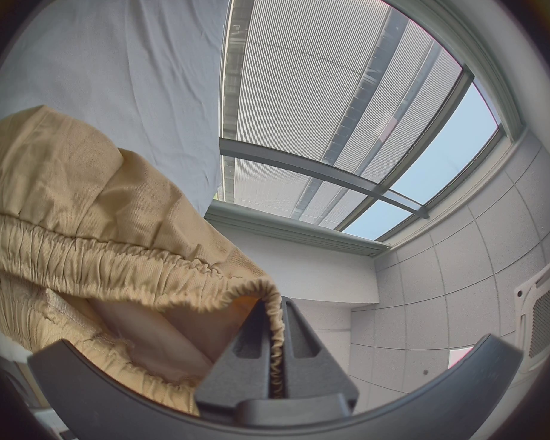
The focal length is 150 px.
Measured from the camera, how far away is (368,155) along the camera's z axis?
122.4 centimetres

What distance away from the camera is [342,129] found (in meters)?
1.068

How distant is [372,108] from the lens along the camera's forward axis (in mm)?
874

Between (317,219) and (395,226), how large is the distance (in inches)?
52.01

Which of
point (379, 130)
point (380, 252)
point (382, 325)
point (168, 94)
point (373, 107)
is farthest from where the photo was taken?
point (380, 252)

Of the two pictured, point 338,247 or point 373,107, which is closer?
point 373,107

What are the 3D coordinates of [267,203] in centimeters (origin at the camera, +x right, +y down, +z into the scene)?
(-8.5, -19.6, 179.3)

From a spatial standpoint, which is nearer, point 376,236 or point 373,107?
point 373,107

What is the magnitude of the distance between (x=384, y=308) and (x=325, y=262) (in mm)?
1254

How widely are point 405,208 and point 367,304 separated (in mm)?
1712

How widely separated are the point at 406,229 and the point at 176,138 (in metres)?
2.852

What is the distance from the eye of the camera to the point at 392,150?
1.125 metres

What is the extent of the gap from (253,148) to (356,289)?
2404 millimetres

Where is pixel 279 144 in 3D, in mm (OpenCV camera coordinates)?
(39, -662, 1271)

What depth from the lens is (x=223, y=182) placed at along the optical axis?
157.2cm

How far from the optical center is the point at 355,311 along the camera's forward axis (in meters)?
2.456

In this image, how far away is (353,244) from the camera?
2.142m

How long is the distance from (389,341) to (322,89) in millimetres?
3071

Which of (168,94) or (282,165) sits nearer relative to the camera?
(168,94)

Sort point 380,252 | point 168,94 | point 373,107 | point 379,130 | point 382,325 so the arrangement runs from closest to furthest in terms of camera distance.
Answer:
point 168,94 < point 373,107 < point 379,130 < point 382,325 < point 380,252

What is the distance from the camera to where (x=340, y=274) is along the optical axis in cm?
218.9

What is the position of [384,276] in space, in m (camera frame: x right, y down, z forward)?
(1.796, 0.934, 2.154)

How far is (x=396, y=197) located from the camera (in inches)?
58.52
